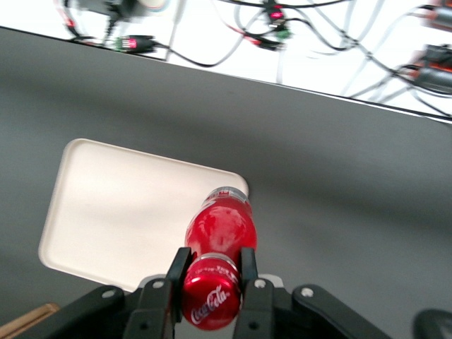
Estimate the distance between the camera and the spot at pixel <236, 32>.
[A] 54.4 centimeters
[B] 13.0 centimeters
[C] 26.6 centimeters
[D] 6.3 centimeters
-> [A]
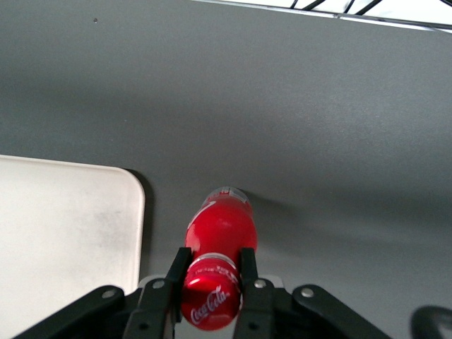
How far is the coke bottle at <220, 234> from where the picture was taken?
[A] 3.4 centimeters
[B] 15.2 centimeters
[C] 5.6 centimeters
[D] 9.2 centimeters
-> [B]
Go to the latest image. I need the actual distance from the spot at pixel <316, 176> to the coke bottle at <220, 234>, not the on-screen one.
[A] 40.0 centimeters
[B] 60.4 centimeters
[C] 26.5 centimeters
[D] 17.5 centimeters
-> [D]
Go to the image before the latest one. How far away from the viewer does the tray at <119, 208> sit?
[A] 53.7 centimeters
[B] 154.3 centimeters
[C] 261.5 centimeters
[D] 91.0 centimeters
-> [A]
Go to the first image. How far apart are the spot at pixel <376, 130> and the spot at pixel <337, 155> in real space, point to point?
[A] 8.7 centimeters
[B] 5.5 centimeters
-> [A]
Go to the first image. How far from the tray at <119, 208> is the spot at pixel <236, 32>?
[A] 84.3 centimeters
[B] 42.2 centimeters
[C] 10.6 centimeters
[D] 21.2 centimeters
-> [B]
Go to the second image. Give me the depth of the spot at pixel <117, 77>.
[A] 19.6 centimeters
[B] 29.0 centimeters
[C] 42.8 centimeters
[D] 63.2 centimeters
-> [B]
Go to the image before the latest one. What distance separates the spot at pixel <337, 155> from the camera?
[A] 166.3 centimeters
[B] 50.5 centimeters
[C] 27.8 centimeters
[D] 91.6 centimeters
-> [B]
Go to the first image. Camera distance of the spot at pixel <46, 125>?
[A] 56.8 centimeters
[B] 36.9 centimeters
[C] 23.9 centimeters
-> [A]
